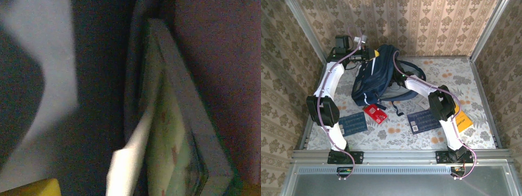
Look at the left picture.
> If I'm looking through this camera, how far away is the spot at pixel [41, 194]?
About 7.5 centimeters from the camera.
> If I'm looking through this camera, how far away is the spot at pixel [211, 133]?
About 7.0 centimeters from the camera.
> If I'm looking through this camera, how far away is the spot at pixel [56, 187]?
About 8.8 centimeters from the camera.
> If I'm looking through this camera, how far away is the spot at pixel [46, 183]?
About 8.2 centimeters from the camera.
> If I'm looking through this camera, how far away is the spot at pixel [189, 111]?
About 7.6 centimeters from the camera.
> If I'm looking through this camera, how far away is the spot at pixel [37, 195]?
About 7.3 centimeters from the camera.
